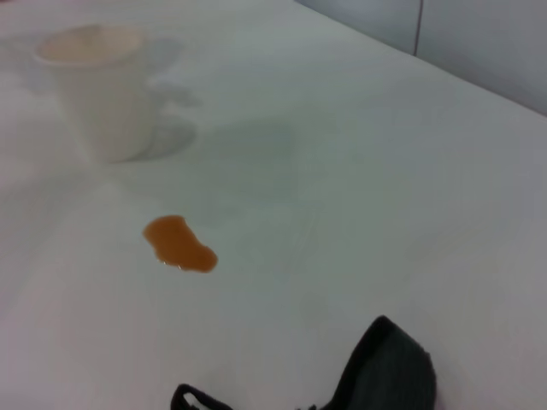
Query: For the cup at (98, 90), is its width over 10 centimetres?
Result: No.
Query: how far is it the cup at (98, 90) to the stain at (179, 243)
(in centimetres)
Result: 12.0 centimetres.
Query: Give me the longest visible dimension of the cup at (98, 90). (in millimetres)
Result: 98 millimetres.
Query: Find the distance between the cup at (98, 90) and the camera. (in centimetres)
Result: 34.5 centimetres.
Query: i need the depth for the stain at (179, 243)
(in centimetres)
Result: 31.6 centimetres.
